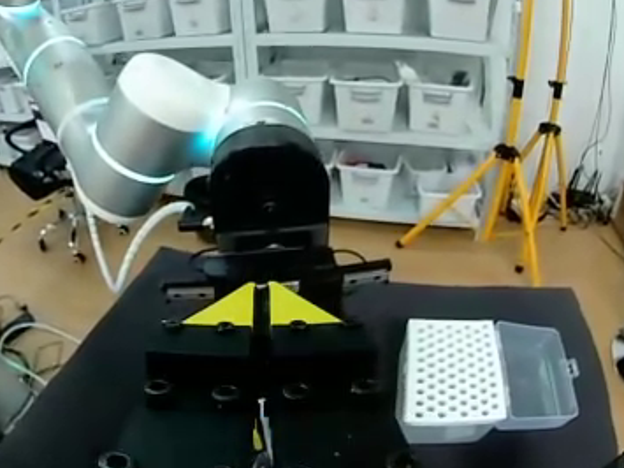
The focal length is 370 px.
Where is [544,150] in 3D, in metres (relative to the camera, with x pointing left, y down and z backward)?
(-1.100, -0.319, -1.466)

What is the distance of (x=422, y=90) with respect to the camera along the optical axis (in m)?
1.403

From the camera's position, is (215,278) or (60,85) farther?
(60,85)

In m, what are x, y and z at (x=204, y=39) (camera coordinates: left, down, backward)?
(0.471, -0.856, -1.438)

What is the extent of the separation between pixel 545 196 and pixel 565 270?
644 millimetres

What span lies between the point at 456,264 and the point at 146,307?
1496mm

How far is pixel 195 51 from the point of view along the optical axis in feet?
5.861

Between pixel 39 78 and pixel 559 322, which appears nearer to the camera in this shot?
pixel 39 78

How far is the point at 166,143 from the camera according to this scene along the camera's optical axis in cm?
30.0

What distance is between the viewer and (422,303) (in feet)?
1.656

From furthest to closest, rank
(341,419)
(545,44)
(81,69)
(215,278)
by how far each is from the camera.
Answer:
(545,44), (81,69), (215,278), (341,419)

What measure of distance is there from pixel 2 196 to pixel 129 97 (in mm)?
2765

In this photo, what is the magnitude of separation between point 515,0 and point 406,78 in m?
0.569

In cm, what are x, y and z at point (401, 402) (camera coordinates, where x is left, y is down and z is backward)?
(-9.3, 17.3, -34.3)

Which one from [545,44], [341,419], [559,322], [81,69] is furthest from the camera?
[545,44]

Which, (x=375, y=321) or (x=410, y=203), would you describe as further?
(x=410, y=203)

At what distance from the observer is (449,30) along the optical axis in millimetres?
1265

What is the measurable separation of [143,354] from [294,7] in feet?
4.563

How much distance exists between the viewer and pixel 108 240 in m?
1.773

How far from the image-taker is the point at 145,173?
1.031 ft

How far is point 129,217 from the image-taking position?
13.71 inches

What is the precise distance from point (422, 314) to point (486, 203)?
4.477 ft

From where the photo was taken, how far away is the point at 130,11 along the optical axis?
1.398 metres
